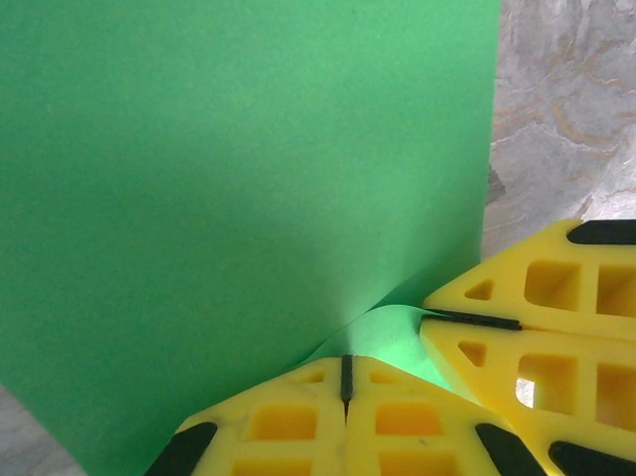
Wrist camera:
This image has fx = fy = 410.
offset fingertips→the paper @ (239, 175), gripper frame, all three axes
(in m) Return JSON. Use signs: + is right and up and forward.
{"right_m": -0.017, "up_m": 0.052, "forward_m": -0.009}

